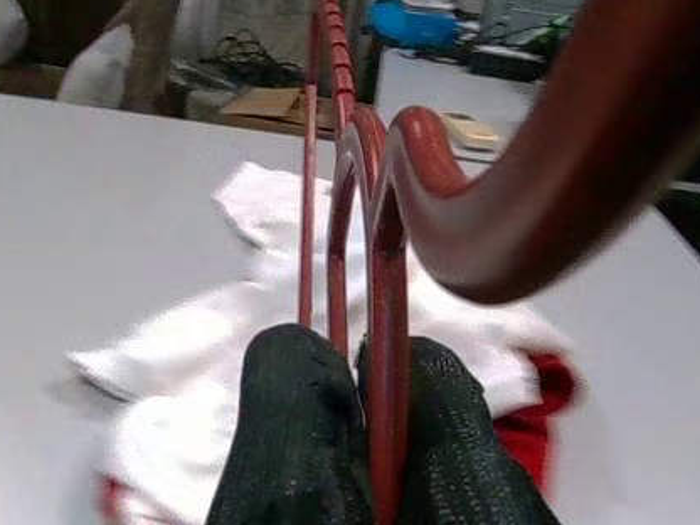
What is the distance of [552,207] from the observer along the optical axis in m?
0.058

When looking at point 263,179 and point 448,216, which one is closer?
point 448,216

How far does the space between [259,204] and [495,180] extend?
22.56 inches

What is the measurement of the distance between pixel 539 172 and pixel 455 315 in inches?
11.49

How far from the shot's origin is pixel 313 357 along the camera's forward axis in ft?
0.270

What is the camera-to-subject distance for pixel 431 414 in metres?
0.074

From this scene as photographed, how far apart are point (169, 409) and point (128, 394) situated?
0.038m

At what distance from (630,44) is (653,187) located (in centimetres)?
1.2

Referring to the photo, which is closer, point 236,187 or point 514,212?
point 514,212

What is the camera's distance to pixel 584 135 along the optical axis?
0.057 metres

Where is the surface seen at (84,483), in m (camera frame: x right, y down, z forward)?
(-0.122, 0.102, 0.301)

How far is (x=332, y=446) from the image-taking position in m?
0.067

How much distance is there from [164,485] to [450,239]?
24.4cm

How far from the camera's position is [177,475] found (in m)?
0.277

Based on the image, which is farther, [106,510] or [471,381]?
[106,510]

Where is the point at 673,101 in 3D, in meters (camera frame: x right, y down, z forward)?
(0.025, -0.012, 0.055)

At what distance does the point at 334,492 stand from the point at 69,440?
0.305m

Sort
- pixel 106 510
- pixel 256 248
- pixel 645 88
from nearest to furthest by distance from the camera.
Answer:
pixel 645 88, pixel 106 510, pixel 256 248

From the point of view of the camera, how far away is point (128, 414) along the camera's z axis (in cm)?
31.1

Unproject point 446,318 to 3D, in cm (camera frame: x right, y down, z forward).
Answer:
(4.8, 2.9, 34.3)

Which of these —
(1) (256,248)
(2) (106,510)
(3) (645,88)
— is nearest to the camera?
(3) (645,88)

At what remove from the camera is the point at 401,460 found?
2.77 inches

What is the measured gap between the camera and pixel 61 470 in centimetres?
30.6
